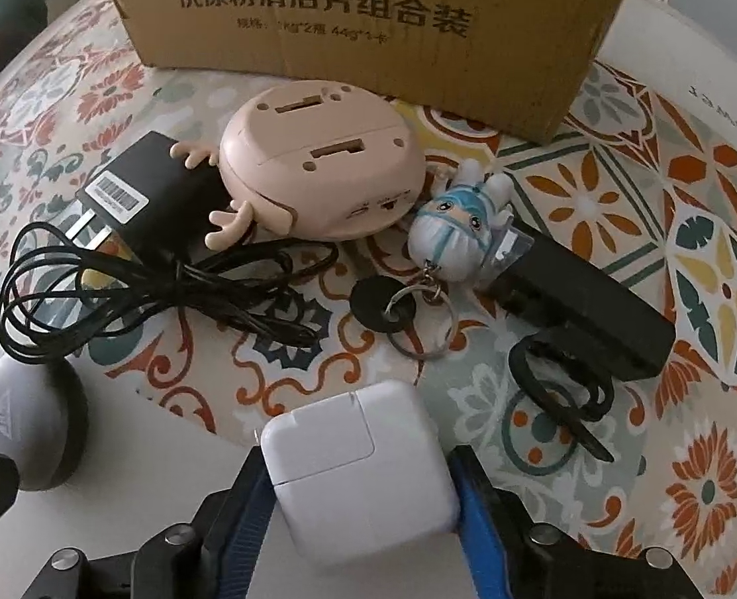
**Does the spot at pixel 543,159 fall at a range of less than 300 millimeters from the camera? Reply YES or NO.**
YES.

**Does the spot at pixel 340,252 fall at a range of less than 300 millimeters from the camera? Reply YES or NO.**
YES.

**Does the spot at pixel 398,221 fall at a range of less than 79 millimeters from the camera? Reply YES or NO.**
NO.

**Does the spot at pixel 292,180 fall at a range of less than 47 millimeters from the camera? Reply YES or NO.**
NO.

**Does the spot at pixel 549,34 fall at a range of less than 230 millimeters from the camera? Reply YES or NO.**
YES.

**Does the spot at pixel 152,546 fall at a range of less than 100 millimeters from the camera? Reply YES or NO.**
YES.

